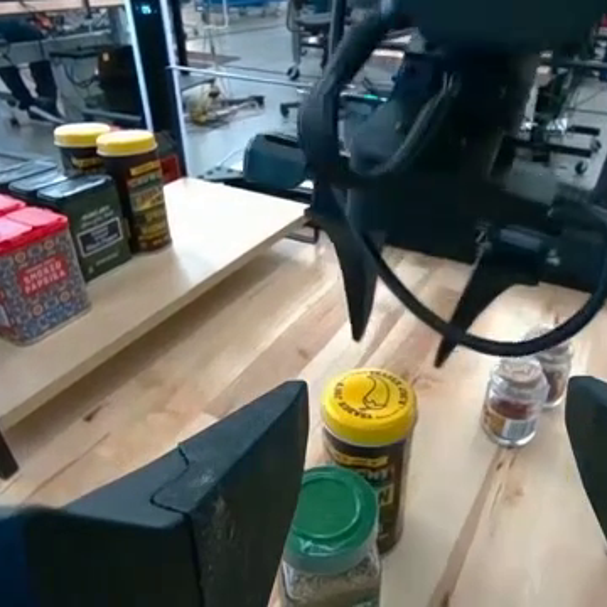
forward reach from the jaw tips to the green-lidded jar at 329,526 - 0.078 meters.
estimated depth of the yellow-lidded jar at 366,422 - 0.267 meters.
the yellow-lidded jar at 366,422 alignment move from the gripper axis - 0.018 meters left; 0.088 meters down.
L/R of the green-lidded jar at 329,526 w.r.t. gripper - Left.
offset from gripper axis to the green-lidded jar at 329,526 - 0.031 meters left; 0.101 meters down.
